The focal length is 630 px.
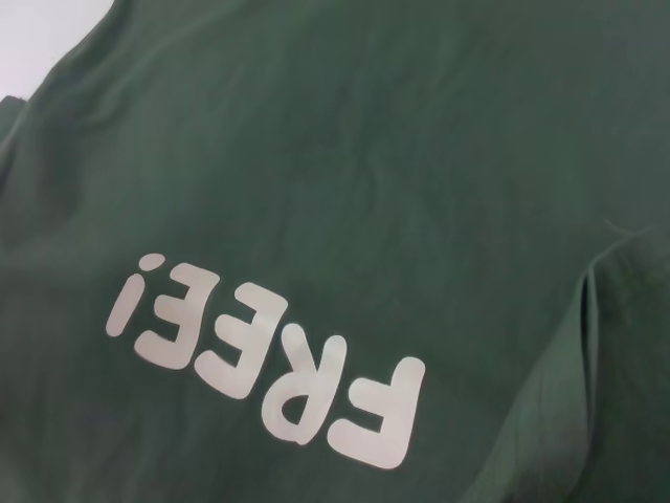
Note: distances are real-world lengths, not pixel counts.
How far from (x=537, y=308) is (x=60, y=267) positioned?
0.892 ft

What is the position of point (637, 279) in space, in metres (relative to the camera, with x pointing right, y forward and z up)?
(0.123, 0.265, -0.011)

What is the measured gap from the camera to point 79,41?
0.490 m

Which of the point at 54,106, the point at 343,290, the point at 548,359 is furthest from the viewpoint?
the point at 54,106

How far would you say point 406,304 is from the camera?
293 millimetres

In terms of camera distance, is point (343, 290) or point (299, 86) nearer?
point (343, 290)

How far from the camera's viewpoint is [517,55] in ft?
1.120

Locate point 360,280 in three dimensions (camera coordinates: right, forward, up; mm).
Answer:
(10, 307, -13)

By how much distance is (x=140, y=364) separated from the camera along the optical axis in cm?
33.0

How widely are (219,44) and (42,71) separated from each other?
0.512 feet

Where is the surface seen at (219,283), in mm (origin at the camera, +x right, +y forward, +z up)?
(-64, 335, -16)

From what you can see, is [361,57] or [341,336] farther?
[361,57]

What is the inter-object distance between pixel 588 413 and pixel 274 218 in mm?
182

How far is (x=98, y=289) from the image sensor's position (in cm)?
36.0

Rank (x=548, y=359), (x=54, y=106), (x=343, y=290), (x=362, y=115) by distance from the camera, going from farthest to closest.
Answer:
(x=54, y=106) > (x=362, y=115) > (x=343, y=290) > (x=548, y=359)

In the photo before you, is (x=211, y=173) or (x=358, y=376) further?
(x=211, y=173)

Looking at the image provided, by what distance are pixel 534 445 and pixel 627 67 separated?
7.53 inches

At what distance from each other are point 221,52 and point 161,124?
0.064 meters

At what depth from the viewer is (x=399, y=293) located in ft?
0.974

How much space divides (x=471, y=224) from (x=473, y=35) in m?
0.123

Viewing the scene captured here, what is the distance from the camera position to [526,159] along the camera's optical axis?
310mm

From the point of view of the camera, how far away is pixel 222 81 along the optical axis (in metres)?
0.411

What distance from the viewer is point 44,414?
0.335m
